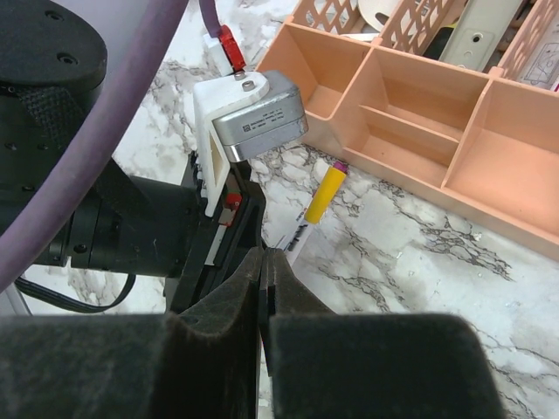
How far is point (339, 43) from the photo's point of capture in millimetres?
259

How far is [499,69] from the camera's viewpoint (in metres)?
0.199

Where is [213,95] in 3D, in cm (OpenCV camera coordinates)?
(-3.1, -5.3, 15.8)

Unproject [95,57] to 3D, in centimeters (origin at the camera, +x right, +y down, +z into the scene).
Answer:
(-6.8, -5.6, 12.4)

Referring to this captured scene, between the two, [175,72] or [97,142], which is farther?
[175,72]

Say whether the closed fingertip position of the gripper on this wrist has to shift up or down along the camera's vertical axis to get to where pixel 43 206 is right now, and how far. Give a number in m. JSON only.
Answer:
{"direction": "up", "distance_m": 0.019}

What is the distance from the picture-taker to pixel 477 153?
251mm

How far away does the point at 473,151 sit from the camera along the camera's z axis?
0.828 ft

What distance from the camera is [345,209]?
0.310 m

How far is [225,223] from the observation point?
0.579 ft

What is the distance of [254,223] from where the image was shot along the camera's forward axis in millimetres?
190

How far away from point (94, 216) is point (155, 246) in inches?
1.29

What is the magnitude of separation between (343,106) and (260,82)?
0.104m

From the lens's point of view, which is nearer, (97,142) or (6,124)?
(97,142)

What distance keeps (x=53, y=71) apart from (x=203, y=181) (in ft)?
0.258

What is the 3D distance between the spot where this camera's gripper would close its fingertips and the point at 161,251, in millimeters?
67

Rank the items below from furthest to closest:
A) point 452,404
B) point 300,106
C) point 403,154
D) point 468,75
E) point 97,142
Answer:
1. point 403,154
2. point 468,75
3. point 300,106
4. point 97,142
5. point 452,404

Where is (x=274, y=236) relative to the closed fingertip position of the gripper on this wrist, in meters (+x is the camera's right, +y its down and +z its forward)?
(0.001, 0.006, 0.183)

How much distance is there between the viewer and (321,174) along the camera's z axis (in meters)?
0.328

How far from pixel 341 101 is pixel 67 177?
195mm

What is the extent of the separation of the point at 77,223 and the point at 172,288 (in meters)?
0.064

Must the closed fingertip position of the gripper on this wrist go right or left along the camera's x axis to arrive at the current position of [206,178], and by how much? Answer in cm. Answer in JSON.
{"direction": "left", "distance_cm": 2.9}

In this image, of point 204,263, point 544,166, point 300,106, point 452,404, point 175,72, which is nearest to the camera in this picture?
point 452,404

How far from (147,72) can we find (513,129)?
9.66 inches

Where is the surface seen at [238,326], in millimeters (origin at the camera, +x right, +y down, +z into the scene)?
(-8, 22, 64)

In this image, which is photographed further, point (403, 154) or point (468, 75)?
point (403, 154)

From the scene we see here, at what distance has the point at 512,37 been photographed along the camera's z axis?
0.823 feet
